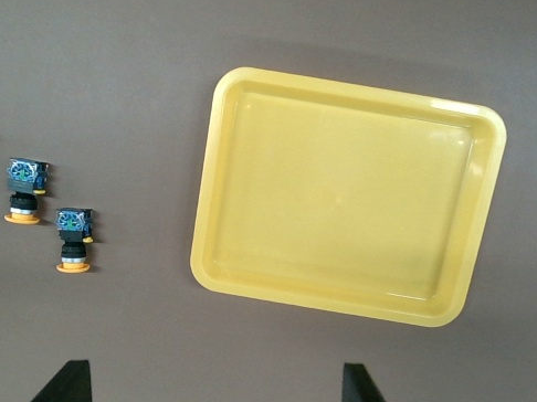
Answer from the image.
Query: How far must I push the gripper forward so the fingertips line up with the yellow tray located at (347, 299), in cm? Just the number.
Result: 35.4
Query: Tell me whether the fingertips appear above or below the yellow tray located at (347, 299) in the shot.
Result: below
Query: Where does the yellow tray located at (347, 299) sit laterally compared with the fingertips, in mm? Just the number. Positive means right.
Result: 134
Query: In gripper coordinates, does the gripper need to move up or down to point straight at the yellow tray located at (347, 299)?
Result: down
